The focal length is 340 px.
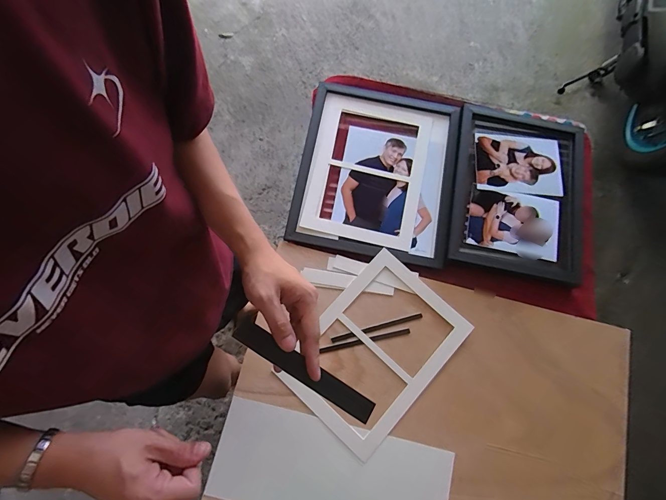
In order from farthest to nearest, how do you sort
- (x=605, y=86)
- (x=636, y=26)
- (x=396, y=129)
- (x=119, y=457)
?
(x=605, y=86)
(x=636, y=26)
(x=396, y=129)
(x=119, y=457)

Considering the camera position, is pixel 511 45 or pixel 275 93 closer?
pixel 275 93

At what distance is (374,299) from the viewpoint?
647mm

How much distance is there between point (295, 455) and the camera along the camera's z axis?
57.5cm

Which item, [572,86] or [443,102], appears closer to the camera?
[443,102]

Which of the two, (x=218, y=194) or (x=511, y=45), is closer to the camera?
(x=218, y=194)

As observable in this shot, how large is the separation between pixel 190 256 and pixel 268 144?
123.6 centimetres

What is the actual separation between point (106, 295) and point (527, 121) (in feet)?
2.748

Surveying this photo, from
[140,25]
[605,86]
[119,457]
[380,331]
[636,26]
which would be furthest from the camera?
[605,86]

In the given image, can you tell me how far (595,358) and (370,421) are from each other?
438mm

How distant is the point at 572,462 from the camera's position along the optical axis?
1.956 ft

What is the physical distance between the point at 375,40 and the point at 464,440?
1.797 meters

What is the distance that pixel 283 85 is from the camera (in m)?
1.645

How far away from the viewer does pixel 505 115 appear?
0.752 meters

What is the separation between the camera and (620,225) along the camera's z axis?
1565 mm

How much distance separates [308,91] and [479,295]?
53.35 inches

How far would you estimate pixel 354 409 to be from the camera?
0.376 metres

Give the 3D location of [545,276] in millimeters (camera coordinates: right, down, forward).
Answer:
(408, 51, 657)

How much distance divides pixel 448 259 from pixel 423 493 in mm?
406

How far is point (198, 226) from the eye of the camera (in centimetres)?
39.5

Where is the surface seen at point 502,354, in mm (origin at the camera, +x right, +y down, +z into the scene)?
(315, 194, 634)

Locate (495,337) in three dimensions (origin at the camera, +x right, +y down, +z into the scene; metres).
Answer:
(0.302, 0.163, 0.636)

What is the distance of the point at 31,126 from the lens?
0.627 feet
